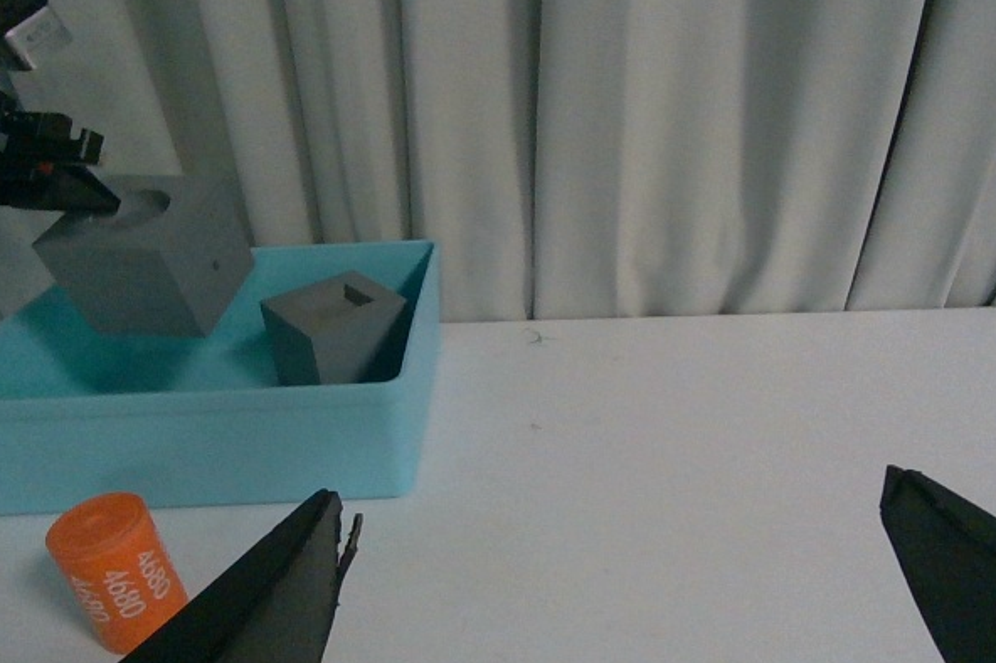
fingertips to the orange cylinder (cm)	35.1
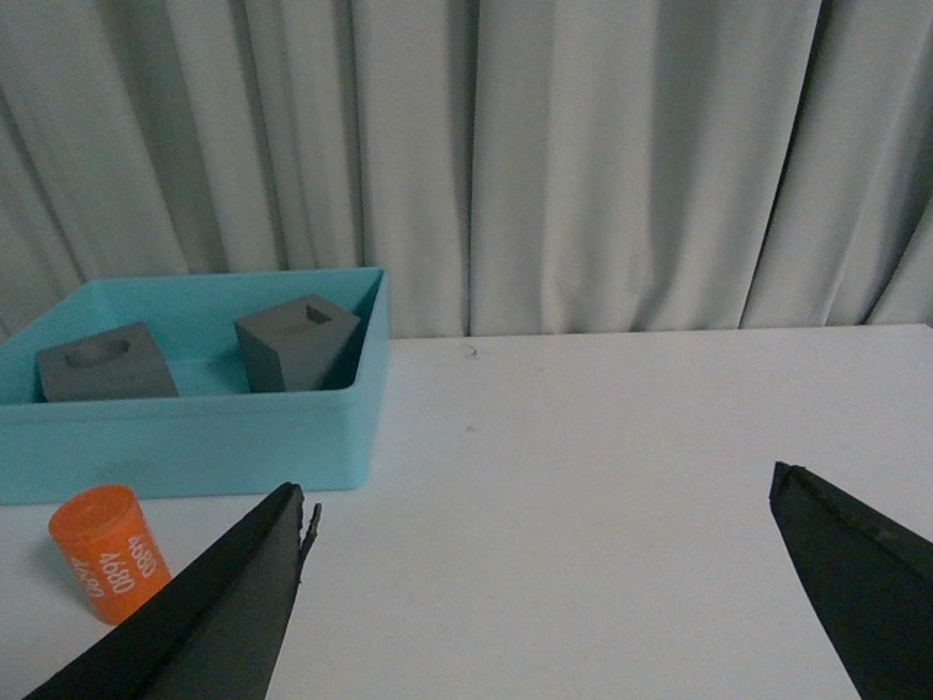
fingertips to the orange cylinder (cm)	35.0
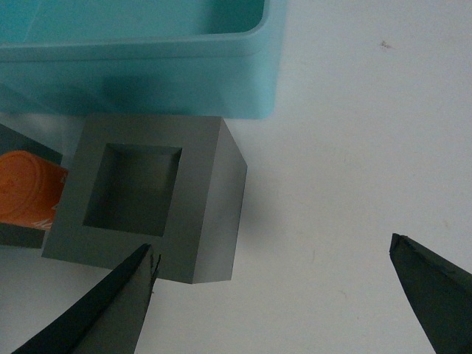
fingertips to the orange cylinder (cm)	16.7
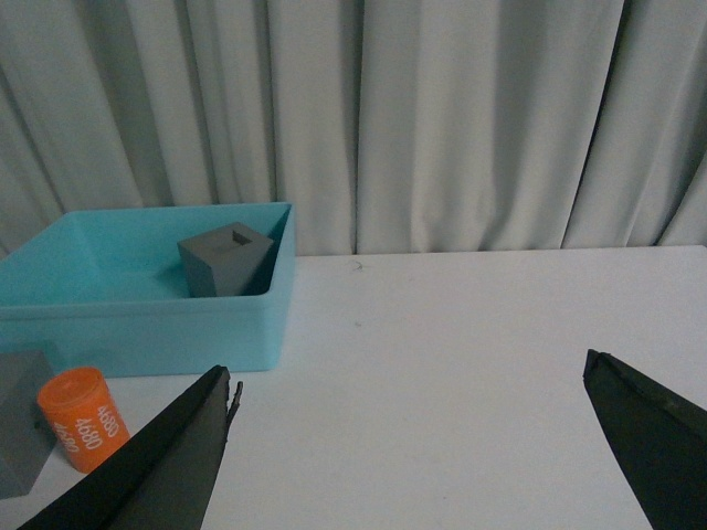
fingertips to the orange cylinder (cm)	35.3
